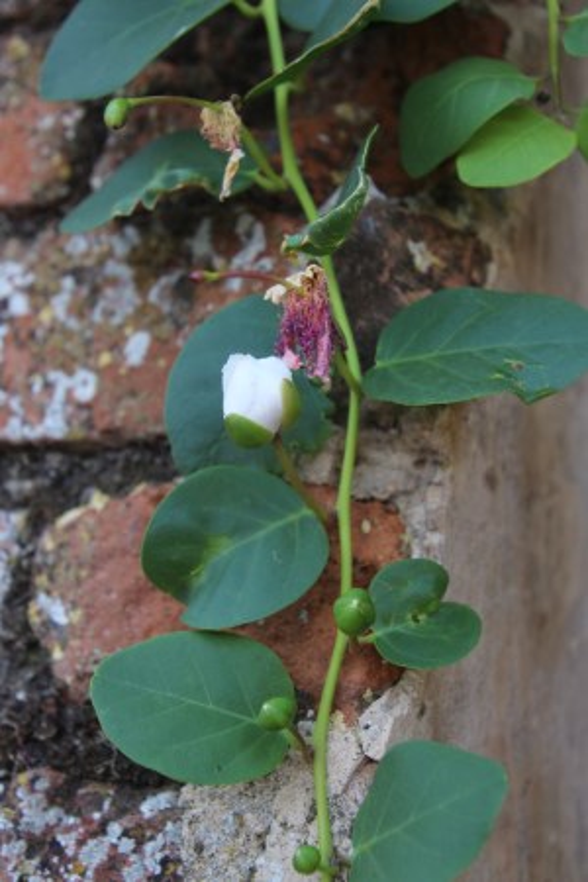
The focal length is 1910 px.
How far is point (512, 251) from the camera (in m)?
0.59
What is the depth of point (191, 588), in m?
0.50
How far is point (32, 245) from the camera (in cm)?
59.1
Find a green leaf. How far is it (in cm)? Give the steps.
Location: (193, 706)
Edge pixels: (91, 688), (285, 735)
Apparent size = √((285 - 91)² + (735 - 688)²) = 200 px
True size ≈ 5.0 cm
Depth = focal length × true size / apparent size = 1910 × 5.0 / 200 = 47.8 cm
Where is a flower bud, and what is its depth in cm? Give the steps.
Location: (257, 398)
Edge pixels: (257, 359), (257, 445)
Apparent size = 445 - 359 = 86 px
True size ≈ 2.2 cm
Depth = focal length × true size / apparent size = 1910 × 2.2 / 86 = 48.9 cm
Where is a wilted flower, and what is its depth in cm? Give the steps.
Location: (306, 322)
Edge pixels: (298, 273), (318, 379)
Apparent size = √((318 - 298)² + (379 - 273)²) = 108 px
True size ≈ 2.7 cm
Depth = focal length × true size / apparent size = 1910 × 2.7 / 108 = 47.8 cm
